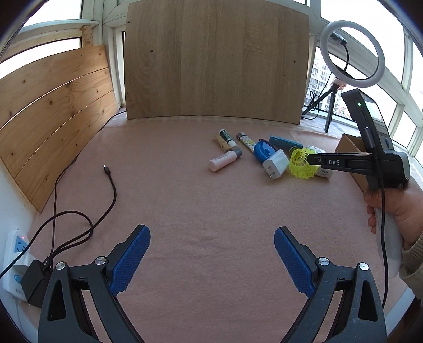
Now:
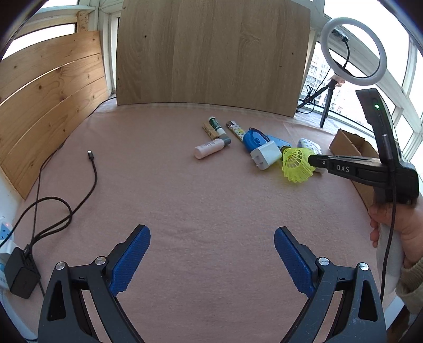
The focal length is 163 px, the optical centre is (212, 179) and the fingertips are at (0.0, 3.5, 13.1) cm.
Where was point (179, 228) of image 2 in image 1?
[200, 237]
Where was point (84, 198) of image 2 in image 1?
[106, 212]
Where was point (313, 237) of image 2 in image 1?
[323, 239]
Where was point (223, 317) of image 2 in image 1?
[244, 316]
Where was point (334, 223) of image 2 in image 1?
[342, 225]
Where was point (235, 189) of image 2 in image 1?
[249, 198]
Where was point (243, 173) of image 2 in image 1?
[256, 183]
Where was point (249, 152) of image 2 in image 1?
[261, 163]
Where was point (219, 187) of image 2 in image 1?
[234, 197]
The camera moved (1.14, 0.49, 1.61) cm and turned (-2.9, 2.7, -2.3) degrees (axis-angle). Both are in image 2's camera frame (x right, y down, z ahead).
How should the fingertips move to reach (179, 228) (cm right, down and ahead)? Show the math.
In image 1: (200, 237)
Lens distortion: too large to triangulate
Depth by eye ≈ 17.9 cm
Right of the camera ≈ -3.8 cm
Down from the camera ≈ 5.7 cm
From the fingertips = (right, down, depth) − fingertips = (-3.8, 5.7, 17.9) − (0.0, 3.5, 13.1) = (-3.8, 2.2, 4.8) cm
Would closing now pinch that exact spot? no
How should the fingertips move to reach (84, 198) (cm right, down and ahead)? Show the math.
In image 1: (106, 212)
Lens distortion: too large to triangulate
Depth by eye ≈ 16.6 cm
Right of the camera ≈ -16.9 cm
Down from the camera ≈ 2.5 cm
From the fingertips = (right, down, depth) − fingertips = (-16.9, 2.5, 16.6) − (0.0, 3.5, 13.1) = (-16.9, -1.0, 3.5) cm
Would closing now pinch that exact spot? no
